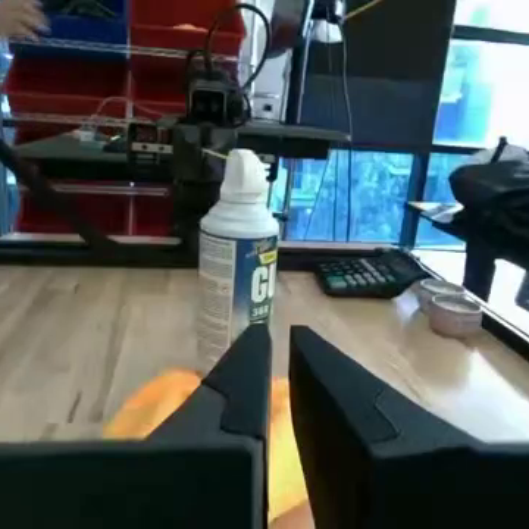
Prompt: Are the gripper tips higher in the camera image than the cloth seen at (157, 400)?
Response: yes

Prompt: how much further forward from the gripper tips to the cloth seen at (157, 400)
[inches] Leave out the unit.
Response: 8.2

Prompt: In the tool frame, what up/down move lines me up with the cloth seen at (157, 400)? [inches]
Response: 6.6 down

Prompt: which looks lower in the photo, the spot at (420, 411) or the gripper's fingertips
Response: the spot at (420, 411)

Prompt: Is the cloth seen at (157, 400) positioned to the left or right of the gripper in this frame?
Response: left

